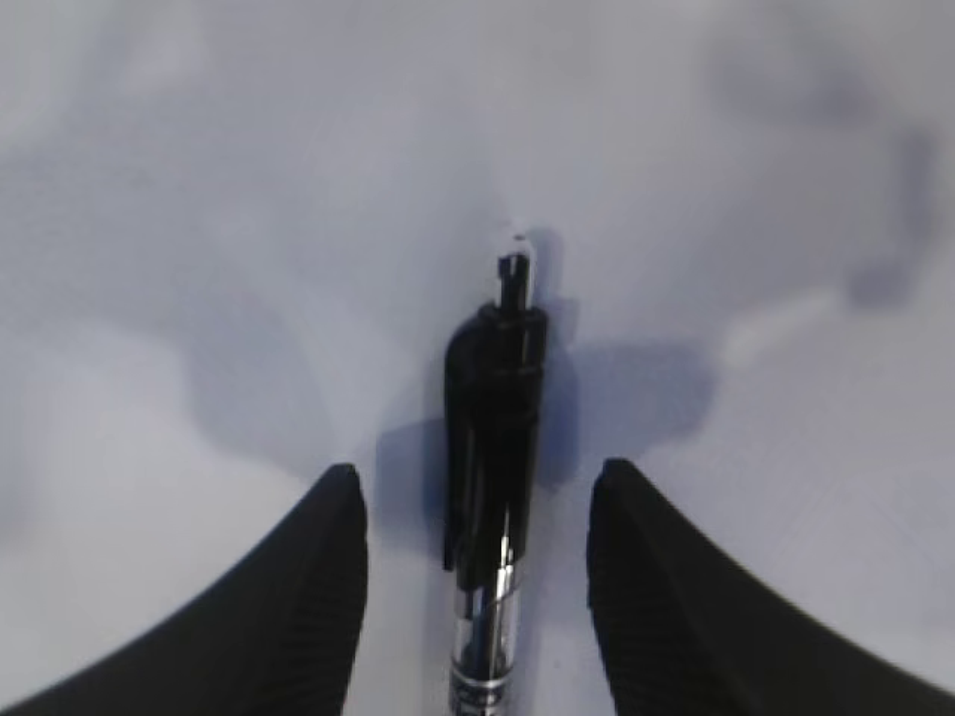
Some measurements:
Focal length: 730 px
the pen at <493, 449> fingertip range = 0.3 in
